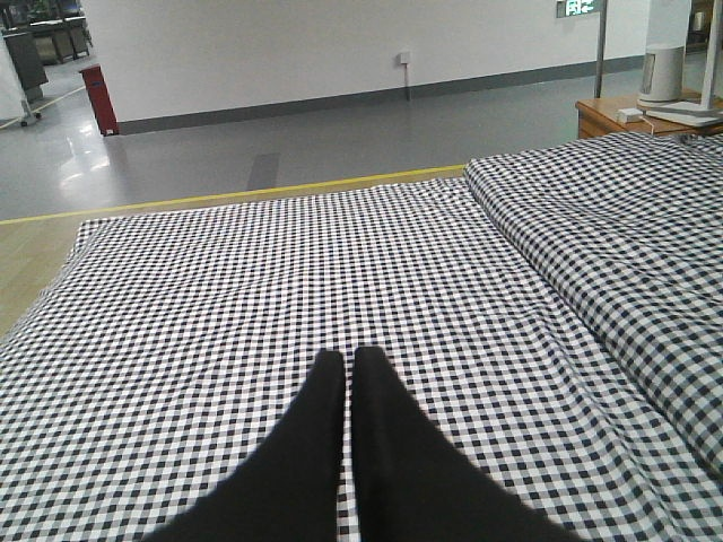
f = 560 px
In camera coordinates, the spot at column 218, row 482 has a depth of sixty-nine centimetres.
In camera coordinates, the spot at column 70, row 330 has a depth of one hundred six centimetres.
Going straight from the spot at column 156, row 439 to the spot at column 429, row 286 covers fifty-two centimetres.
